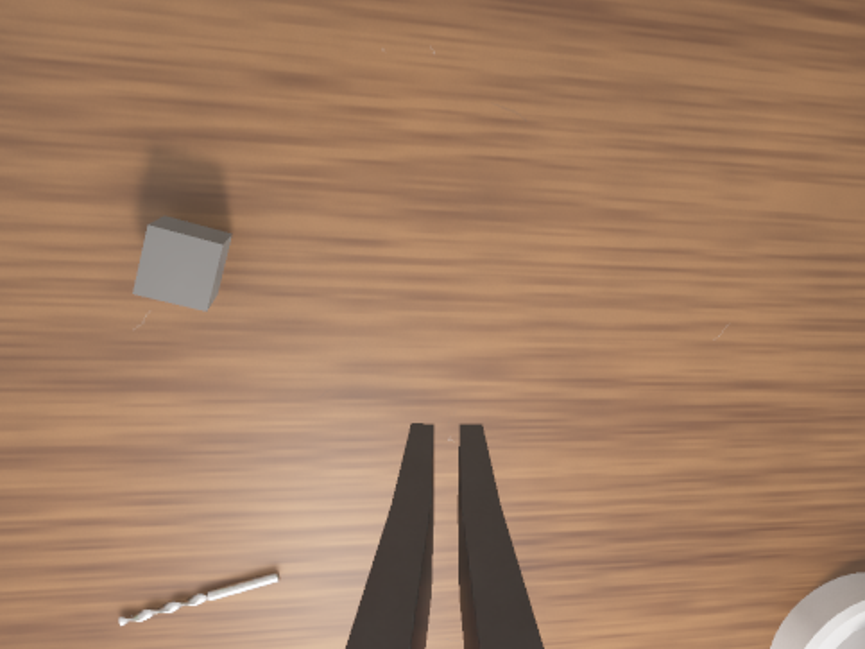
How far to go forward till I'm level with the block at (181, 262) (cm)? 9.4 centimeters
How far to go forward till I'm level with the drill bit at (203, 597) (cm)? 8.5 centimeters
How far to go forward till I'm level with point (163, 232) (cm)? 9.5 centimeters
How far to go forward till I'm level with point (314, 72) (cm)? 13.7 centimeters
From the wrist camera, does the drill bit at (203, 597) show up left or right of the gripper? left
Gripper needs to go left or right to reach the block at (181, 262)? left
